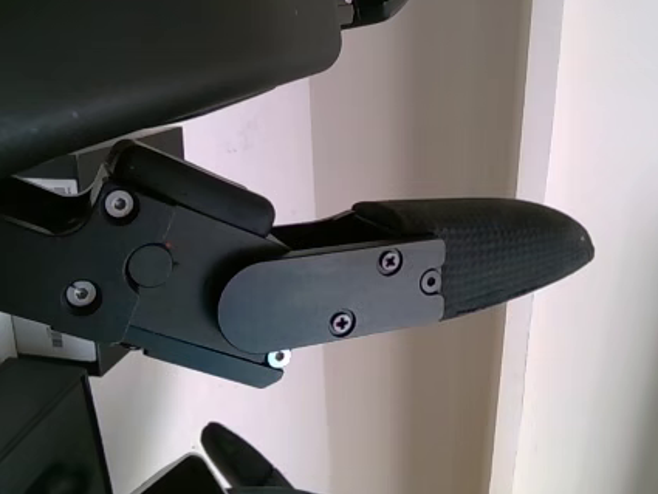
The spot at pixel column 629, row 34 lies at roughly 15.3 inches from the camera.
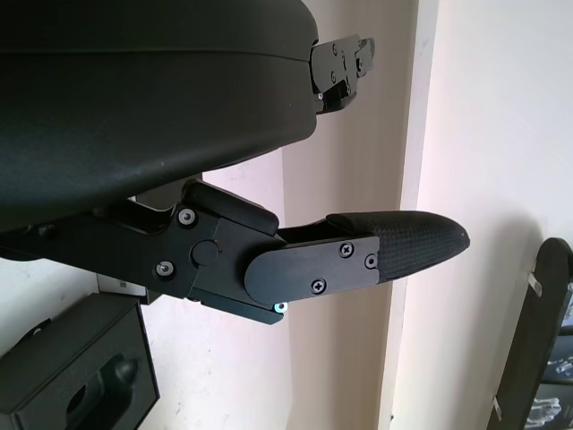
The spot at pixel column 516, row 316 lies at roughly 8.9 inches from the camera.
